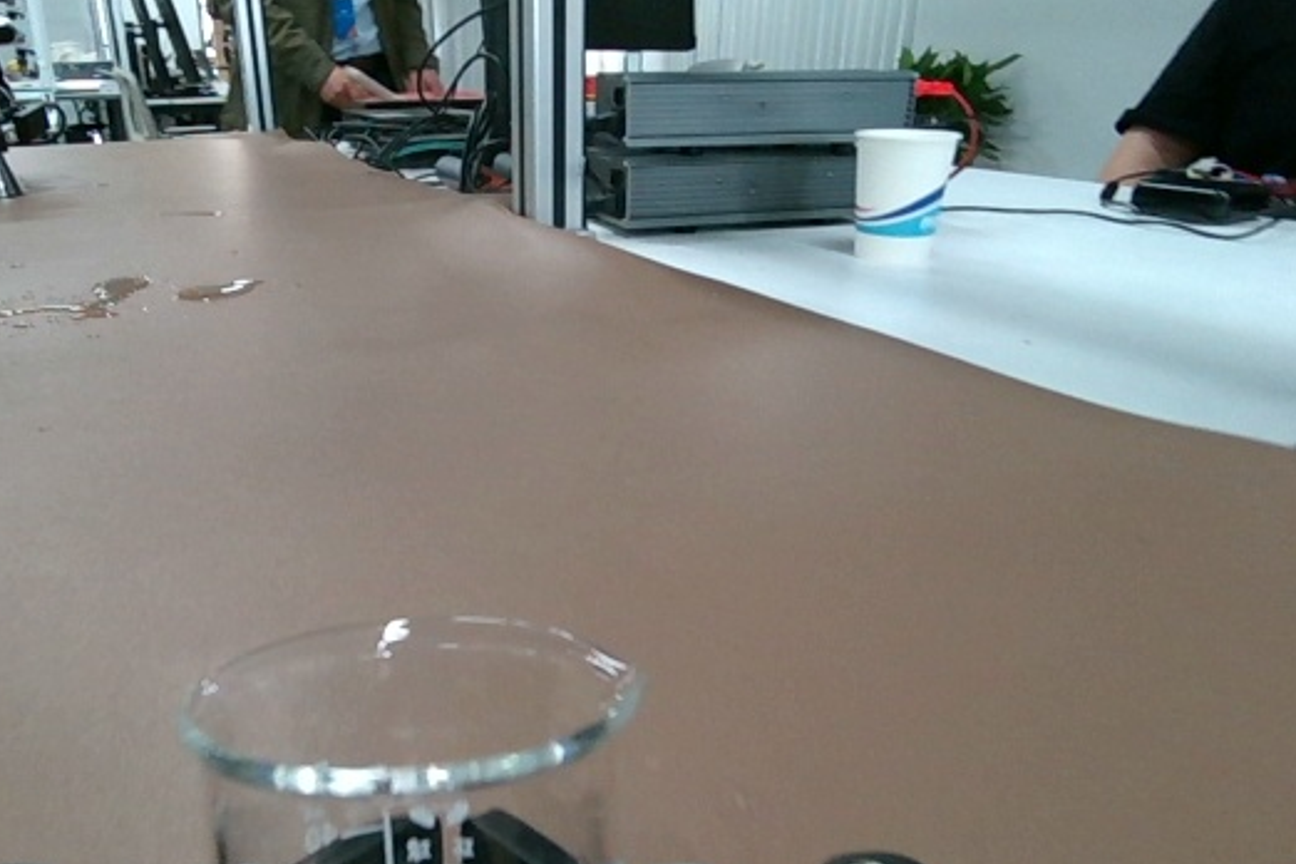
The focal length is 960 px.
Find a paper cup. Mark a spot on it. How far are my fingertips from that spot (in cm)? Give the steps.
Where the fingertips would meet: at (459, 810), depth ≈ 16.4 cm
Paper cup: at (904, 165), depth ≈ 64.2 cm
Forward = object depth - fingertip depth = 64.2 - 16.4 = 47.8 cm
Right of the fingertips ≈ 26.8 cm
Down from the fingertips ≈ -25.8 cm
Total distance = √(forward² + right² + down²) = √(47.8² + 26.8² + (-25.8)²) = 60.6 cm
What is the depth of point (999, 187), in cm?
102.4
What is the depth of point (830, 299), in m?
0.578
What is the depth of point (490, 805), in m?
0.098
